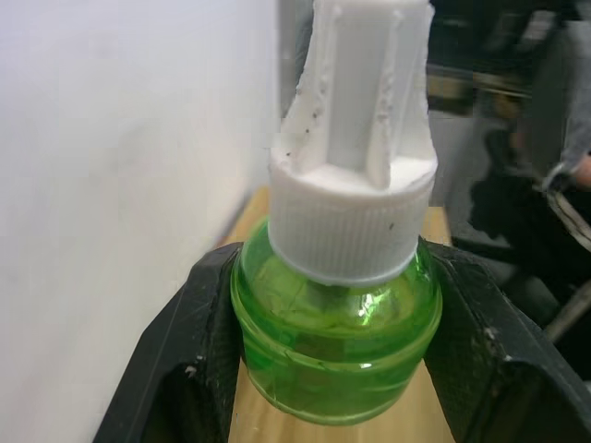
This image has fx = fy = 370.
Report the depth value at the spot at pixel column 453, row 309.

~0.066 m

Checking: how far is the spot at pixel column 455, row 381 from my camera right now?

~0.065 m

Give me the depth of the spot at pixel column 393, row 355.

~0.064 m

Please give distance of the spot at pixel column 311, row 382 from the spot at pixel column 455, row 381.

~0.026 m

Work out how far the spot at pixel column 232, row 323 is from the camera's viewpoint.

~0.070 m

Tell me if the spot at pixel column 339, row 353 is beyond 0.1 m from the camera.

no

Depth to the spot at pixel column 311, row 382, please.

~0.066 m

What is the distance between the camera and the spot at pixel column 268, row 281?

~0.065 m

